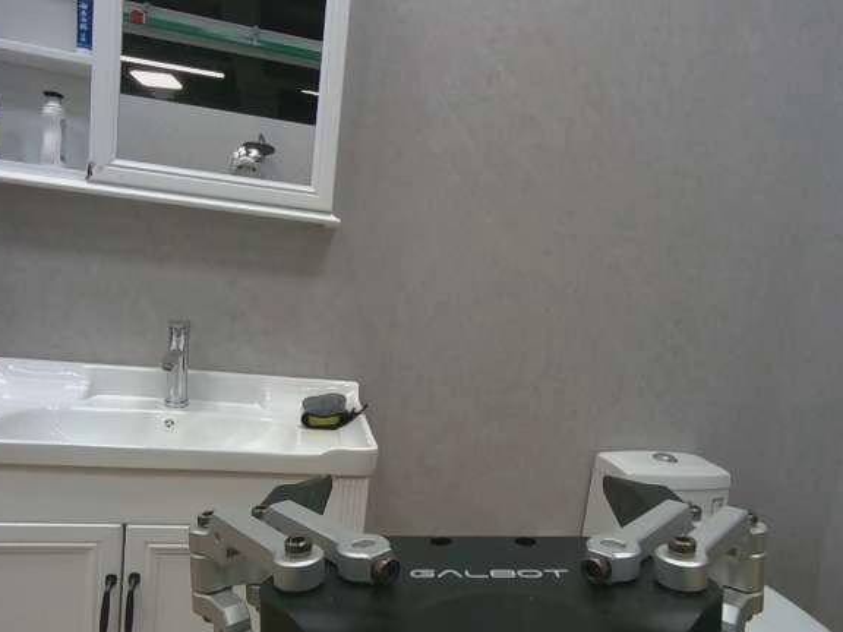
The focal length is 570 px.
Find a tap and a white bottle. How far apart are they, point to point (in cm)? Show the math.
Tap: at (179, 328), depth ≈ 120.6 cm
White bottle: at (53, 110), depth ≈ 111.1 cm
Difference across the image ≈ 47.1 cm
Depth difference = 120.6 - 111.1 = 9.5 cm
Straight-line distance = sqrt(difference across the image^2 + depth difference^2) = sqrt(47.1^2 + 9.5^2) = 48.0 cm
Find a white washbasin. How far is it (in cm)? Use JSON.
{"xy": [49, 413], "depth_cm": 113.1}
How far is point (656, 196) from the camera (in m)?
1.52
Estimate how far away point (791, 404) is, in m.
1.71
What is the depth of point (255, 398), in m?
1.32
